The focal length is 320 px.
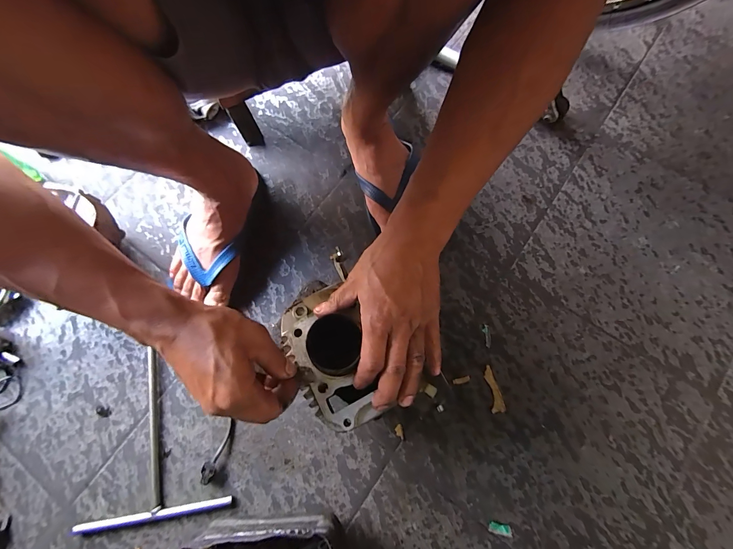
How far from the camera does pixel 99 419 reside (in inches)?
17.03

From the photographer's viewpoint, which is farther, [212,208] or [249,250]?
[249,250]

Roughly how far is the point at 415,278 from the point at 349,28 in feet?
0.715

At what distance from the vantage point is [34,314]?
472 mm

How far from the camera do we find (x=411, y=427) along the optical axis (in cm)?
41.9

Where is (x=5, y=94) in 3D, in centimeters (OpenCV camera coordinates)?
(-19.1, -9.5, 16.9)

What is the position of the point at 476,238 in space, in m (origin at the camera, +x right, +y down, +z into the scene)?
(0.168, -0.054, 0.486)

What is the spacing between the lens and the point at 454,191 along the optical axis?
0.890 feet

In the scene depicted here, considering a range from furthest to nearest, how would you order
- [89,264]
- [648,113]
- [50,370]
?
[648,113], [50,370], [89,264]

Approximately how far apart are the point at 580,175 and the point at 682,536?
48.4 centimetres

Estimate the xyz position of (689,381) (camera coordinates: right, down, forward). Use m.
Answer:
(0.422, 0.139, 0.417)

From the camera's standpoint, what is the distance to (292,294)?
0.474 metres

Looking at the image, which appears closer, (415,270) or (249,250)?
(415,270)

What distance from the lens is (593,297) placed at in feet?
1.494

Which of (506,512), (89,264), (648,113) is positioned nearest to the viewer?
(89,264)

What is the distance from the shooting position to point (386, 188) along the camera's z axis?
457mm

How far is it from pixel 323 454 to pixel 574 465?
12.36 inches

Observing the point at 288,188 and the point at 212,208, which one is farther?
the point at 288,188

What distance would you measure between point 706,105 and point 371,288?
0.682 meters

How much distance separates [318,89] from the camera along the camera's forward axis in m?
0.580

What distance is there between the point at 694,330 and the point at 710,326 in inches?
0.81

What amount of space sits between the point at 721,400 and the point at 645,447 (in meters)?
0.120

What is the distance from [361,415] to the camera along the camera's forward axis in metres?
0.318
